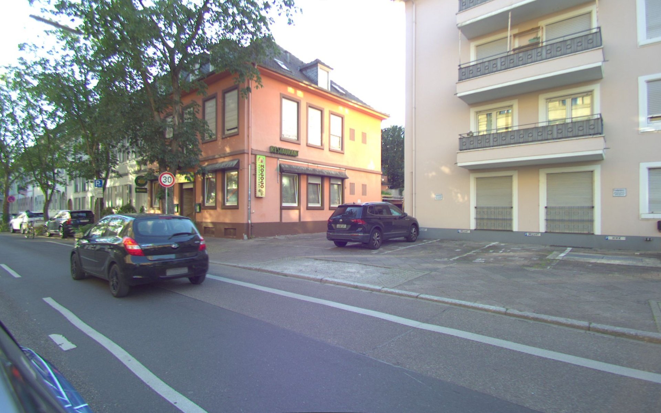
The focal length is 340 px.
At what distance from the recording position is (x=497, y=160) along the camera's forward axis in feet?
40.6

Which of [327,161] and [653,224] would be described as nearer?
[653,224]

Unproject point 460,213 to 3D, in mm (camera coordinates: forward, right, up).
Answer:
(14399, 5657, -349)

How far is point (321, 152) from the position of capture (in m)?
20.7

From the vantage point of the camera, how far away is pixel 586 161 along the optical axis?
38.2ft

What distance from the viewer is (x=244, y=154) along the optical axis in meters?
16.5

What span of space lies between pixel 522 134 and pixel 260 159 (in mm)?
11250

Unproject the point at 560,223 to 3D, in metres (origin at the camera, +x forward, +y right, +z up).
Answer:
(12.19, 8.36, -0.64)

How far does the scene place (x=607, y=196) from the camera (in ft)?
37.0

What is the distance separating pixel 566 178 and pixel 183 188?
19.1 m

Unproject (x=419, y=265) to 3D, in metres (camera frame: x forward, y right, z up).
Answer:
(9.04, 2.47, -1.53)

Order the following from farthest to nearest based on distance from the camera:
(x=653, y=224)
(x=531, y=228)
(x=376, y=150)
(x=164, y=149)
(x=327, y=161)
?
(x=376, y=150) → (x=327, y=161) → (x=164, y=149) → (x=531, y=228) → (x=653, y=224)

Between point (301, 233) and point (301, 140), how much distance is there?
510 centimetres

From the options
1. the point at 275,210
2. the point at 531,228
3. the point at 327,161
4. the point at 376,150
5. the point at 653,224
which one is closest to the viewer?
the point at 653,224

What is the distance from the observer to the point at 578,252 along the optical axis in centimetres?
1042

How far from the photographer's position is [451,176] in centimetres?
1467

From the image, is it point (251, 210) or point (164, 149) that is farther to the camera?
point (251, 210)

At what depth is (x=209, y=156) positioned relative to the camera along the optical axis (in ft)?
60.7

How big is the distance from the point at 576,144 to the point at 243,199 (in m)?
13.3

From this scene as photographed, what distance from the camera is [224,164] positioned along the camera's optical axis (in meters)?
17.3

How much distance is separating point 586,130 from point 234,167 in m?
13.9

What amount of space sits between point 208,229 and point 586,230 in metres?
12.3

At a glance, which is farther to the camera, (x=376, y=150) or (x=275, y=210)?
(x=376, y=150)
